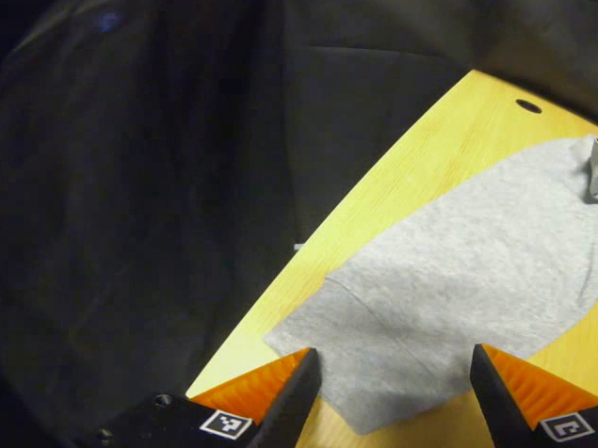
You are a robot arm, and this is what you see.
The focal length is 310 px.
The estimated depth of the point at (503, 227) from the camera is 7.9 in.
Along the viewing axis, the point at (162, 270) lies beyond the point at (451, 238) by 11.1 in.
Seen from the camera, of the point at (473, 285) and the point at (323, 158) the further one is the point at (323, 158).
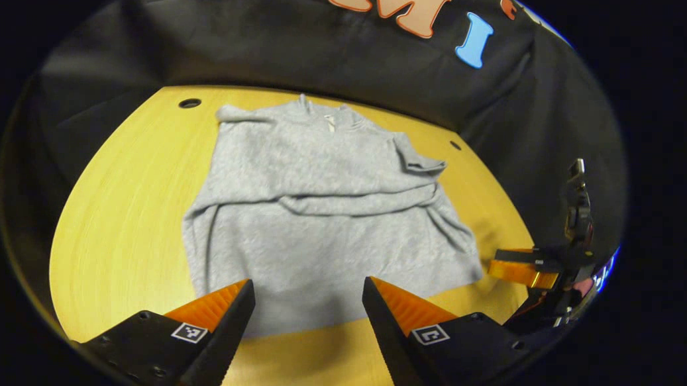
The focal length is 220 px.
The estimated depth of the point at (199, 99) from the camera is 14.5 in.
Along the viewing axis, the point at (378, 247) lies beyond the point at (197, 215) by 2.1 in.
Seen from the camera, of the point at (432, 194) and the point at (269, 202) the further one is the point at (432, 194).
